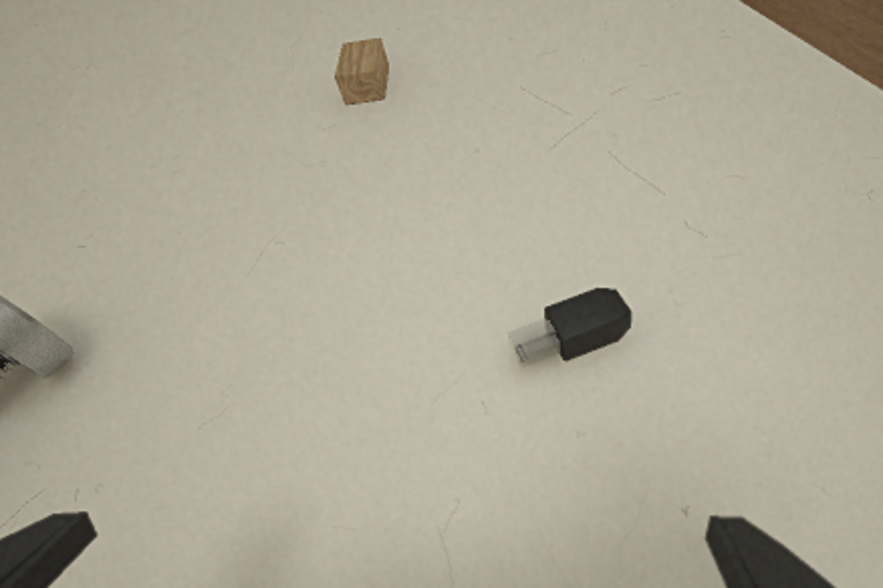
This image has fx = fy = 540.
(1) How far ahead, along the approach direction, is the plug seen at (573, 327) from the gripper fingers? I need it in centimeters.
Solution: 9.6
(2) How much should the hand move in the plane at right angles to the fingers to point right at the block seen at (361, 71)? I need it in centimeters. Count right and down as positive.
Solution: -6.1, -8.1
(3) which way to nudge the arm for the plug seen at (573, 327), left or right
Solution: right
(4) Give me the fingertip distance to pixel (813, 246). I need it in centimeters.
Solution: 19.0
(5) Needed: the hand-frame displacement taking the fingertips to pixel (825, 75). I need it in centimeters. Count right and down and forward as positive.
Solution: 17.4, -7.8, 23.2
